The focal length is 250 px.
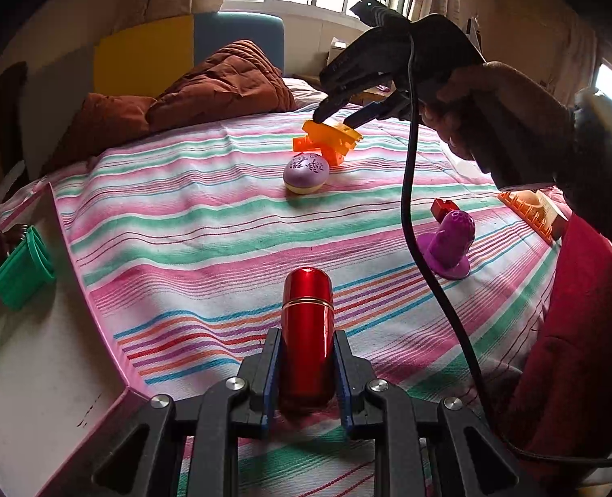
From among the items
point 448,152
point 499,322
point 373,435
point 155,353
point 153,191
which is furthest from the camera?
point 448,152

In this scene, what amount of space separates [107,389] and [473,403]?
201 millimetres

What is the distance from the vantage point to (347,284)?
0.157 m

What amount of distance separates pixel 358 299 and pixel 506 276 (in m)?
0.173

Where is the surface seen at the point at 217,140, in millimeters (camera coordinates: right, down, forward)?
(-125, -157, 316)

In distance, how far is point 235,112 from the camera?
15.70 inches

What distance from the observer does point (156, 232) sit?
16.6 cm

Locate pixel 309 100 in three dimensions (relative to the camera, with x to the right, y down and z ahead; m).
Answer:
(0.010, -0.381, 0.555)

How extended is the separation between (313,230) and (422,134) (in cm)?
54.2

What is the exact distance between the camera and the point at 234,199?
212 millimetres

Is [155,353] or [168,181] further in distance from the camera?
[168,181]

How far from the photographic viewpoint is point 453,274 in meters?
0.177

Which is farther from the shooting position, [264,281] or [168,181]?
[168,181]

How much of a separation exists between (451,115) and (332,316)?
0.155 metres

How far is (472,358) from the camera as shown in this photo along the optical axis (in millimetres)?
118

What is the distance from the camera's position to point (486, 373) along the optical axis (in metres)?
0.110

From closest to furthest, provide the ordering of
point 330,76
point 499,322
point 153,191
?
point 499,322
point 330,76
point 153,191

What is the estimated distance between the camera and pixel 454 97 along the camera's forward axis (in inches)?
4.92

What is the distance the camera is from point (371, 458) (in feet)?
0.261

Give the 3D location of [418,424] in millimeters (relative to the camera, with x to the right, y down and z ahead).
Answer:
(36, 55, 58)

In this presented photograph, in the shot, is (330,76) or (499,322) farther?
(330,76)

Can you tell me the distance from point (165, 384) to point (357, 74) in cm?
24.4

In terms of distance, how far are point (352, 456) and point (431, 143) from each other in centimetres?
60.3
